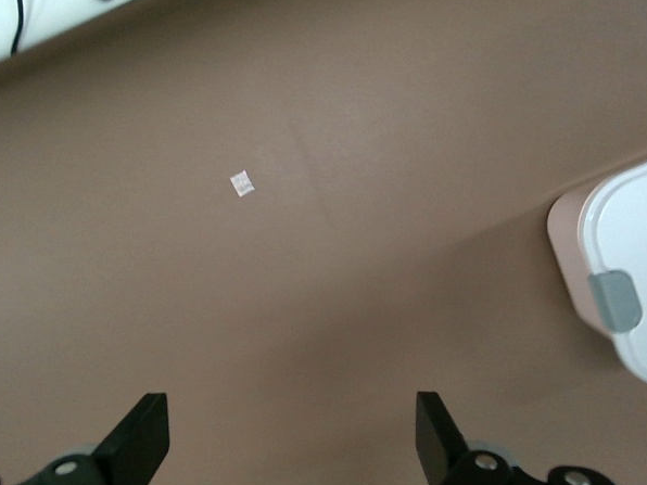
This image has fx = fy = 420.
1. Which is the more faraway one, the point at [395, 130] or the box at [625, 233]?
The point at [395, 130] is further.
